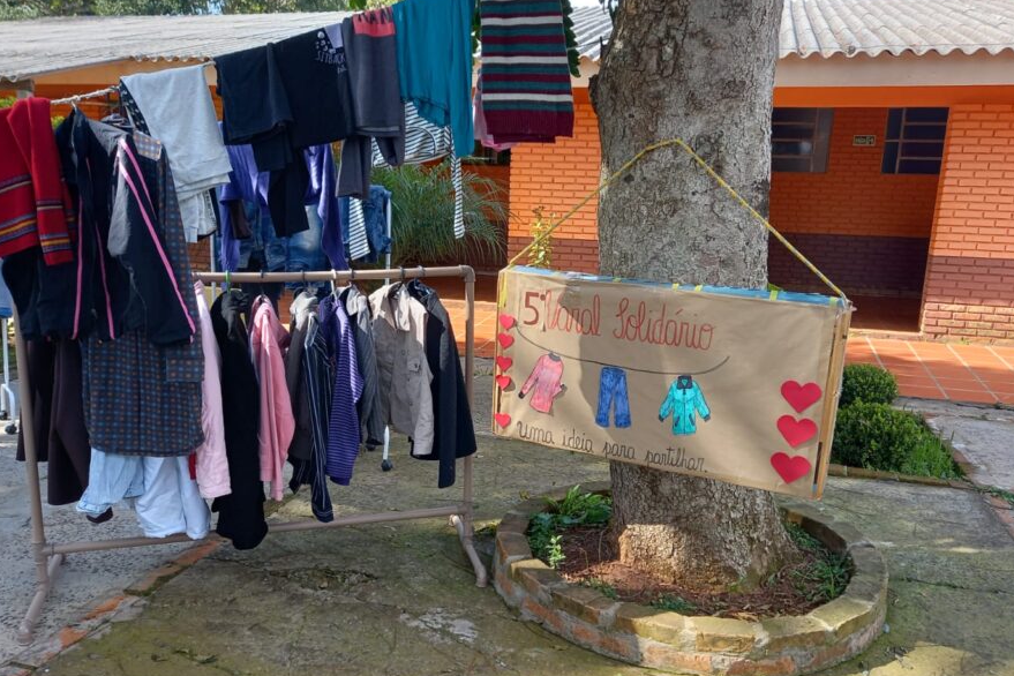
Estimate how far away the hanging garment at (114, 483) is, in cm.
337.9
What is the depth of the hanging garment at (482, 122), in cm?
422.3
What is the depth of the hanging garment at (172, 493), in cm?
349.2
